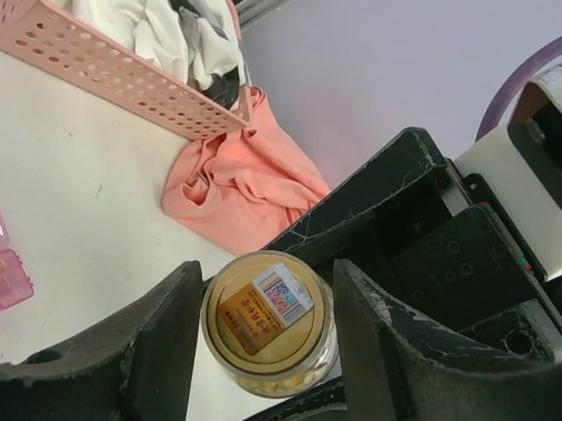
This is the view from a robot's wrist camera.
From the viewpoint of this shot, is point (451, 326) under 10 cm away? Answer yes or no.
no
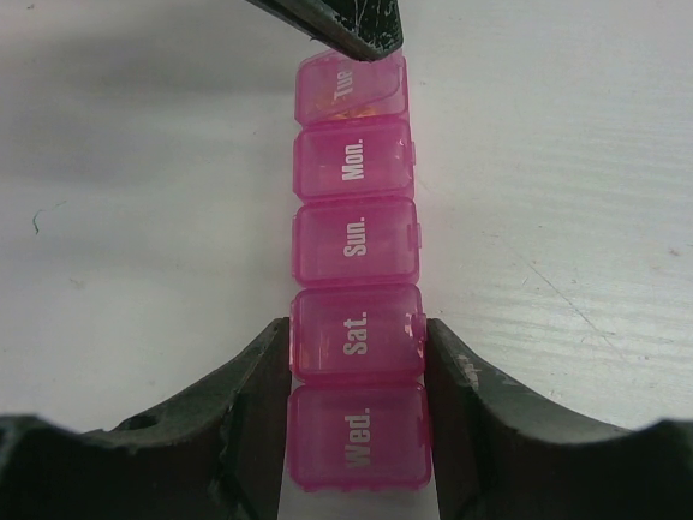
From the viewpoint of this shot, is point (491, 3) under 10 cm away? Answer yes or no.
no
